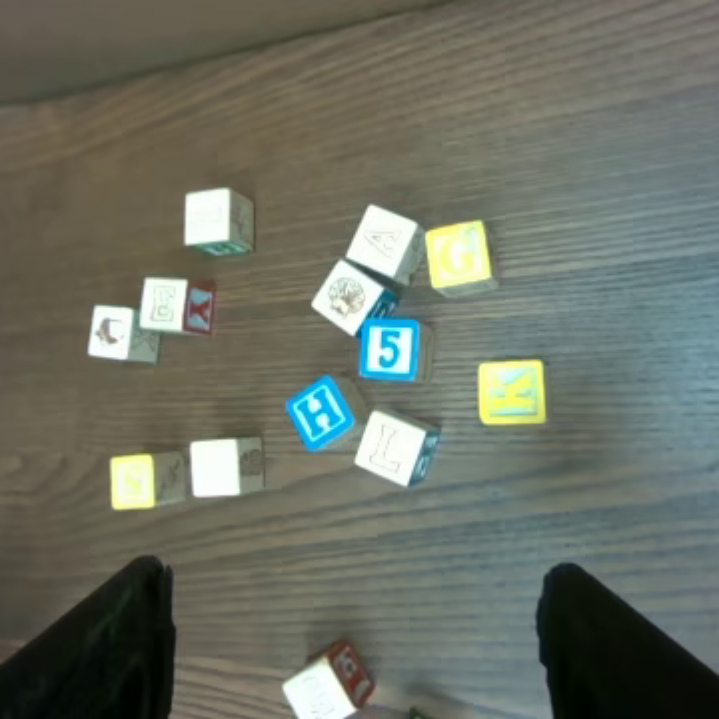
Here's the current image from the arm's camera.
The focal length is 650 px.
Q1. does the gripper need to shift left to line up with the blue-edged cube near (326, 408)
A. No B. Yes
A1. B

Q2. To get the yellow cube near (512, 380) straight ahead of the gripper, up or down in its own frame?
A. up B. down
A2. B

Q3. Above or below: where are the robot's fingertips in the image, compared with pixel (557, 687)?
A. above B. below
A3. A

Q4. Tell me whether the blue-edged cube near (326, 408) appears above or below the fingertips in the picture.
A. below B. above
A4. B

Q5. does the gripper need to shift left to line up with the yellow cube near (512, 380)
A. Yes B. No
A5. B

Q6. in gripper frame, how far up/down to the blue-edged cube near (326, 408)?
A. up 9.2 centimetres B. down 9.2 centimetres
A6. B

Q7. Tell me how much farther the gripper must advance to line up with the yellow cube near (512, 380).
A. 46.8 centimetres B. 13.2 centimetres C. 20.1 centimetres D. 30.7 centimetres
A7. C

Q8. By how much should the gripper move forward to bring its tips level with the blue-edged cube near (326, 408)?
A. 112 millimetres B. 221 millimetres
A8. B

